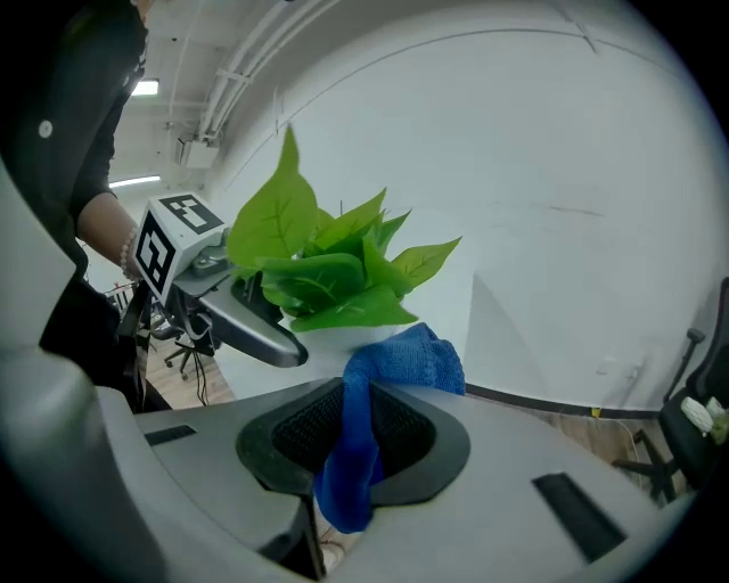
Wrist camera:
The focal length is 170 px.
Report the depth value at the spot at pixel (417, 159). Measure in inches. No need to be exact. 28 in
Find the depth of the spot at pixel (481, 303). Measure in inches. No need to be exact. 30 in
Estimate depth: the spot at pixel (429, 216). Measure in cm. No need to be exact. 78 cm
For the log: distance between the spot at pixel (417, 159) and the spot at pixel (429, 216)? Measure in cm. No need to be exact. 30 cm
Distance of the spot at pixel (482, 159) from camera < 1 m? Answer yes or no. yes
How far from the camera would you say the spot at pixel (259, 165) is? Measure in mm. 1520 mm
